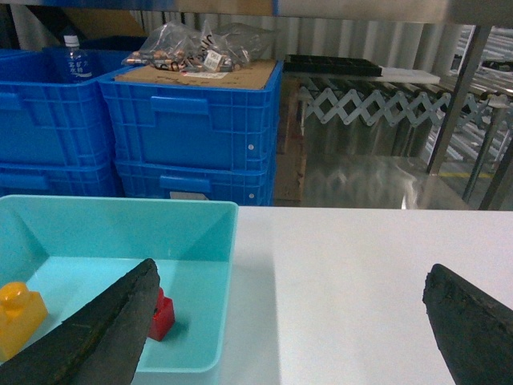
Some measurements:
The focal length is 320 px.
- The red block at pixel (163,321) — how far ahead of the fingertips along the approach axis in millimetres? Answer in a sentence.
- Along the tool axis, the red block at pixel (163,321) sits beyond the tool tip by 159 mm.
- How much do I need to move up or down, in my own frame, to center the gripper on the red block at pixel (163,321) in millimetres? Answer in a sentence.
- In the gripper frame, the vertical correction needed to align with the red block at pixel (163,321) is 219 mm down.
- Sideways move to line up with the red block at pixel (163,321), please. [millimetres] Answer in a sentence.
- Measured sideways from the fingers, the position of the red block at pixel (163,321) is 116 mm to the left.
